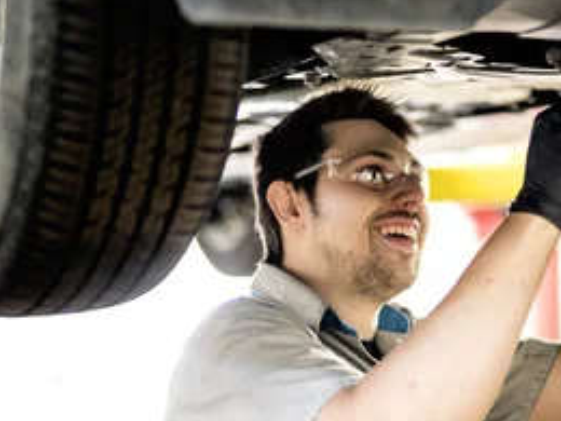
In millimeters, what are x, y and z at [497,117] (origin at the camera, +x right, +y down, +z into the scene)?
(360, -154, 2378)

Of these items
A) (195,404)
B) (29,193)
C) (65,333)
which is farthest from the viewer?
(65,333)

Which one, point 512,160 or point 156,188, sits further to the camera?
point 512,160

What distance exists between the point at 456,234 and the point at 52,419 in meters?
1.27

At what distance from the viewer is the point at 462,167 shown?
110 inches

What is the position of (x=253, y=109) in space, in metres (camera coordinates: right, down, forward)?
(-0.04, -0.16, 2.22)

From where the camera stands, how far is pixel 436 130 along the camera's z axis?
2556mm

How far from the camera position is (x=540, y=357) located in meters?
2.14

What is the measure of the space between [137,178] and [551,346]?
1020mm

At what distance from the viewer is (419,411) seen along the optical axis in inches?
58.5

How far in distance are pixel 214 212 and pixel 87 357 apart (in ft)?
2.89

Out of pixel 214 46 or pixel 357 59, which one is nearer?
pixel 214 46

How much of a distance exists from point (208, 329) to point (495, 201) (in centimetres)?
110

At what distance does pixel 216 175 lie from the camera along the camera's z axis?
1.40m

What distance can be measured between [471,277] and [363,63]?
0.98 ft

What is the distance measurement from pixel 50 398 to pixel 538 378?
1983 millimetres

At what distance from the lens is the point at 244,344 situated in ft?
5.83

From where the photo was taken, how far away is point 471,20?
1124mm

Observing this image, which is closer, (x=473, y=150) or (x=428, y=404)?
(x=428, y=404)

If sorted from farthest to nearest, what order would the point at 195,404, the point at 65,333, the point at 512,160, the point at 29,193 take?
the point at 65,333
the point at 512,160
the point at 195,404
the point at 29,193

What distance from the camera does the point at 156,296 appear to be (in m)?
3.88

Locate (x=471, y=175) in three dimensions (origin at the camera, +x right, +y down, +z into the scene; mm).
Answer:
(367, -67, 2756)

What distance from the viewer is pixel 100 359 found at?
382 centimetres
